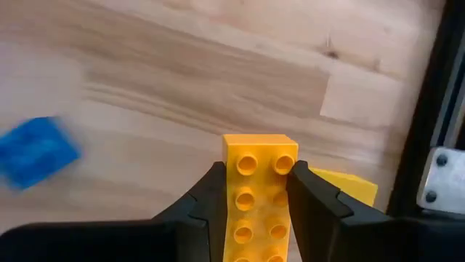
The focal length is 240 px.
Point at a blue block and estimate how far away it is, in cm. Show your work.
Pixel: (36, 151)
Opposite edges: (18, 125), (48, 177)
Span in pixels = √((48 - 18)² + (177 - 125)²) = 60 px
Physical span ≈ 3.5 cm
Depth = focal length × physical span / span in pixels = 240 × 3.5 / 60 = 14.0 cm
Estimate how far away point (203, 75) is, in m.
0.170
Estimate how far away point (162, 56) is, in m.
0.163
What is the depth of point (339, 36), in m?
0.186
